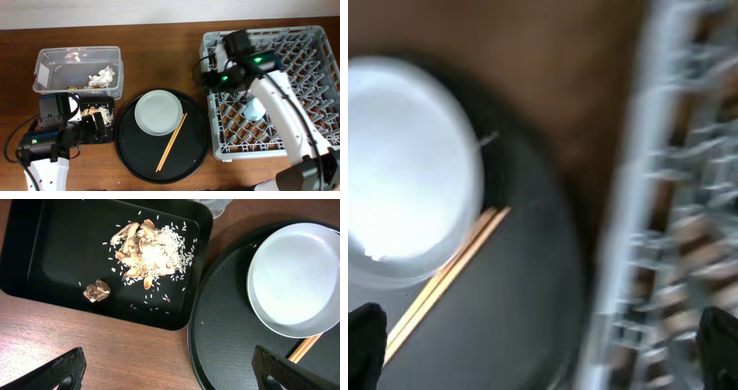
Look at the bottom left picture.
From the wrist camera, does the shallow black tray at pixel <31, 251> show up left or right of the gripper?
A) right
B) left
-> B)
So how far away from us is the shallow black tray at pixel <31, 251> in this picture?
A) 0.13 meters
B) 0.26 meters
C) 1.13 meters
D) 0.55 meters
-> B)
